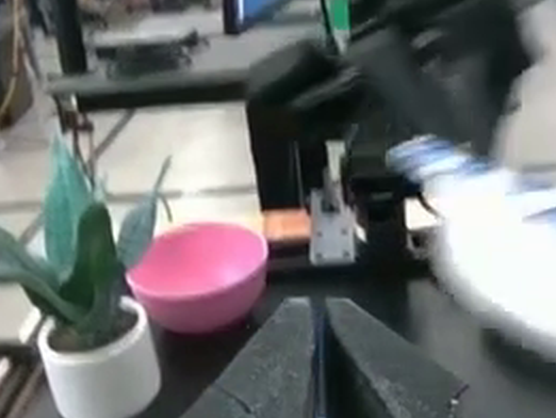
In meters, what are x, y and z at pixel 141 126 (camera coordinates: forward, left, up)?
(4.071, 0.812, 0.486)

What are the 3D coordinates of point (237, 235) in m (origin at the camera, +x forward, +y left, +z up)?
(0.752, 0.045, -0.029)

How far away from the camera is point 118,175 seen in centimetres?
343.4

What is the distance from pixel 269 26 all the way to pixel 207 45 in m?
0.142

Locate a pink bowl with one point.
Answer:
(197, 278)

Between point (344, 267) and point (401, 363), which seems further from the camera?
point (344, 267)

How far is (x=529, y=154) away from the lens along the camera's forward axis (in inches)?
124.12

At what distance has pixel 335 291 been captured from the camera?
0.755 m

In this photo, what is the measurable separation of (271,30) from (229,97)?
26.8cm

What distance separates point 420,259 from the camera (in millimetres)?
771

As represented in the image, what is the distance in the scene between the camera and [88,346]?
1.946 feet

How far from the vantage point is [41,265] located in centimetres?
54.3

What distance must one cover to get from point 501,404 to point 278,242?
34.7cm

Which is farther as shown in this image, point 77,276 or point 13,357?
point 13,357

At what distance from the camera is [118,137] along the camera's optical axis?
13.002 ft

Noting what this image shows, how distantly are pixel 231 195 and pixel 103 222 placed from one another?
257.9 cm

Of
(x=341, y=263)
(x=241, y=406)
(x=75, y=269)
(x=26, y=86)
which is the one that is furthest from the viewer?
(x=26, y=86)

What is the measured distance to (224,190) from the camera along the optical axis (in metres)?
3.129
